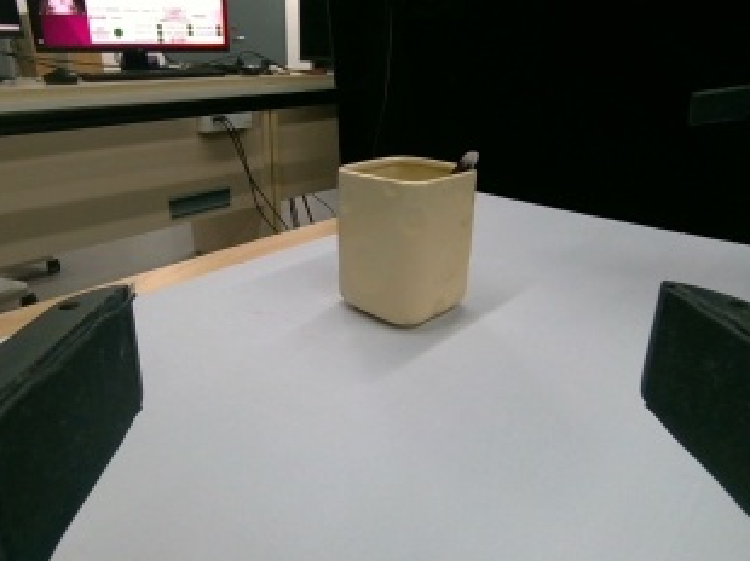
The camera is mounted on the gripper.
The real width of the cup near (407, 238) is roughly 9.6 cm.
